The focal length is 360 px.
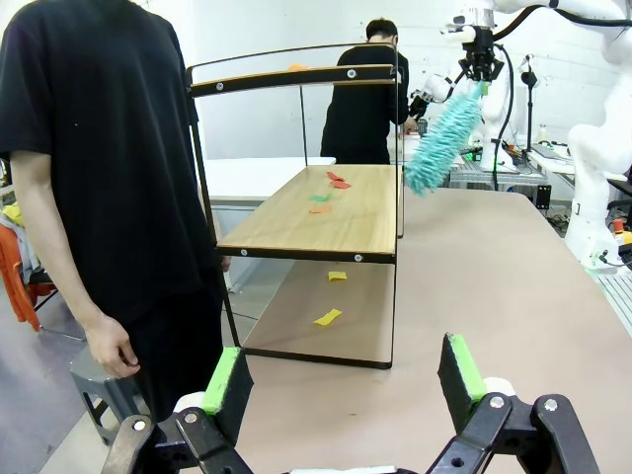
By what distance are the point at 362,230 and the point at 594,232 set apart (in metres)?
0.823

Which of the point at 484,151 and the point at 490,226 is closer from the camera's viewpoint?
the point at 490,226

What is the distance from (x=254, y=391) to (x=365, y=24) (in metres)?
3.503

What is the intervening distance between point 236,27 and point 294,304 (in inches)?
91.05

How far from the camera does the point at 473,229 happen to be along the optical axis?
2.547 feet

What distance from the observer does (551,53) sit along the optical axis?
8.584 ft

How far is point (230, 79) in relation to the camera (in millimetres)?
307

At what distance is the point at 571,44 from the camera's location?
2.510 metres

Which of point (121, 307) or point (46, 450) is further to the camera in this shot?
point (46, 450)

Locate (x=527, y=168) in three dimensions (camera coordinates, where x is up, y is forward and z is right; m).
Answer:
(0.553, 2.001, 1.324)

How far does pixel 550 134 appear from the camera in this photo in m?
2.958

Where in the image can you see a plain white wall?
(266, 108)

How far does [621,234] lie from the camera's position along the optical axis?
0.843 meters

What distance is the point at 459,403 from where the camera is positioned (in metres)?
0.107

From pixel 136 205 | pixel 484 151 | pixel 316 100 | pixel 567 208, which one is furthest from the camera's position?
pixel 567 208

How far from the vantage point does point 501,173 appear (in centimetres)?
193.4

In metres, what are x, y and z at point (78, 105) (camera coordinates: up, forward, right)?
(0.215, 0.397, -0.354)

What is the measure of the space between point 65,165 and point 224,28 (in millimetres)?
2063
